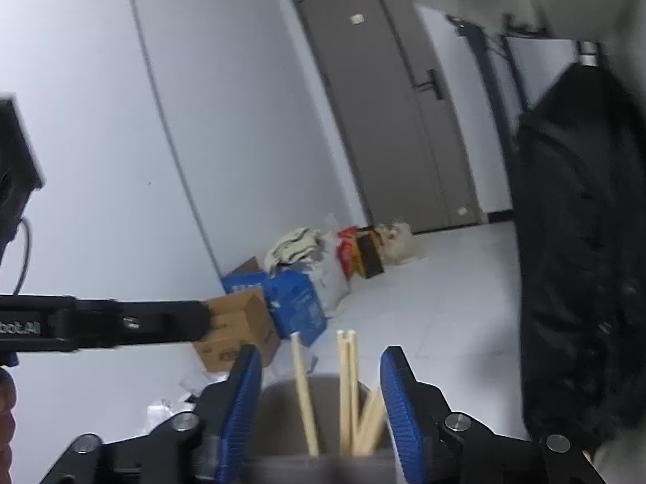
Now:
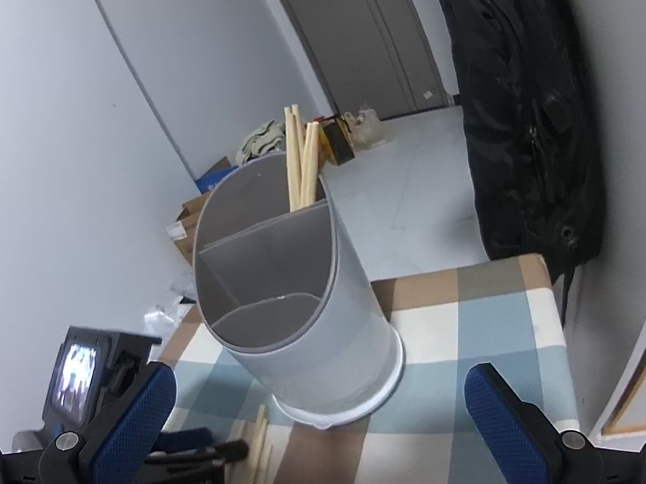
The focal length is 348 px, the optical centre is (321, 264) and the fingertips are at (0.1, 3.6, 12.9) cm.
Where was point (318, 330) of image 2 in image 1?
out of view
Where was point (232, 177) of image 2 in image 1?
[278, 386]
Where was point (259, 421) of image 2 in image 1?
out of view
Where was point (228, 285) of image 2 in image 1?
out of view
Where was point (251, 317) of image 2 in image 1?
out of view
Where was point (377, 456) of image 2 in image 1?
out of view
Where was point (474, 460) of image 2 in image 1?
out of view
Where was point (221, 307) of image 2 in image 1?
out of view
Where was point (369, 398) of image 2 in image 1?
out of view
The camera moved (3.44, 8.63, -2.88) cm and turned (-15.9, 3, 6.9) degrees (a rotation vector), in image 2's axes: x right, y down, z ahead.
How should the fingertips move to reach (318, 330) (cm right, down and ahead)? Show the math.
In image 1: out of view, so can't triangulate
Depth ≈ 18.9 cm
Right of the camera = (x − centre x) × depth ÷ focal length = (318 − 321) × 18.9 ÷ 348 = -0.2 cm
Down from the camera = (y − centre y) × depth ÷ focal length = (330 − 264) × 18.9 ÷ 348 = 3.6 cm
Offset = (right, down, depth) − fingertips = (-0.2, 3.6, 18.9) − (0.1, 3.6, 12.9) = (-0.3, 0.0, 6.0) cm
Between the fingers? no
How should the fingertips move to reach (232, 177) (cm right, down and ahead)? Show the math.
In image 1: (278, 386)
Lens distortion: too large to triangulate
Depth ≈ 25.0 cm
Right of the camera ≈ -6.8 cm
Down from the camera ≈ -6.5 cm
Offset = (right, down, depth) − fingertips = (-6.8, -6.5, 25.0) − (0.1, 3.6, 12.9) = (-6.9, -10.1, 12.1) cm
Between the fingers? no
